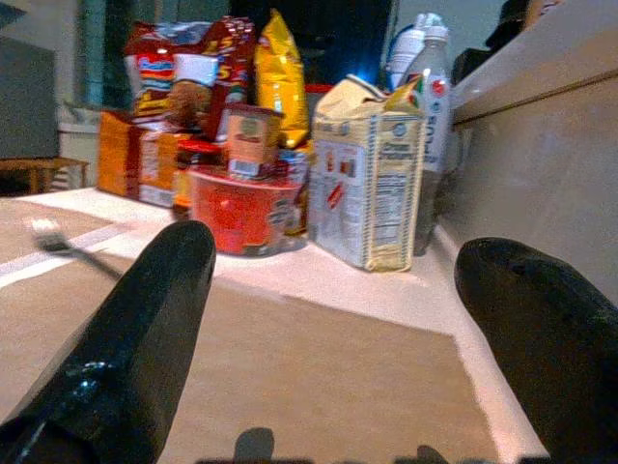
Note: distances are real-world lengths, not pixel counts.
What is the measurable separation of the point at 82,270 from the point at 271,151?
0.739ft

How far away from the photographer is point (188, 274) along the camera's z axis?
8.0 cm

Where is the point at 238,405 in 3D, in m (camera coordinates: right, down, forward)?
(-0.035, 0.088, 0.192)

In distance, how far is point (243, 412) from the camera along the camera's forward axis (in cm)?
18.9

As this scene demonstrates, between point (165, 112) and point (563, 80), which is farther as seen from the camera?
point (165, 112)

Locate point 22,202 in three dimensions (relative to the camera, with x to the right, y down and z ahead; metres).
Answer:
(-0.343, -0.031, 0.463)

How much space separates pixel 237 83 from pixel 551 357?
0.512 meters

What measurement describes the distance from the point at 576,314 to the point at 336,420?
6.09 inches

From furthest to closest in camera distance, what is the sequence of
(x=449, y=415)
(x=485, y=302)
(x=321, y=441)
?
(x=449, y=415)
(x=321, y=441)
(x=485, y=302)

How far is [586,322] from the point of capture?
63mm

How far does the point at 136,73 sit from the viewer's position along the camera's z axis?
543mm

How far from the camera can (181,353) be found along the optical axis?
0.074 m

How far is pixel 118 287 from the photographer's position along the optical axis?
70mm

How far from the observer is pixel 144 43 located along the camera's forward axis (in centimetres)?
53.4

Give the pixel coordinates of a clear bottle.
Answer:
(431,68)

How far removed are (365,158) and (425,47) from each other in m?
0.195

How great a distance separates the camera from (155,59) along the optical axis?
52.8cm

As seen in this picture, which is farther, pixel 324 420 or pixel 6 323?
pixel 6 323
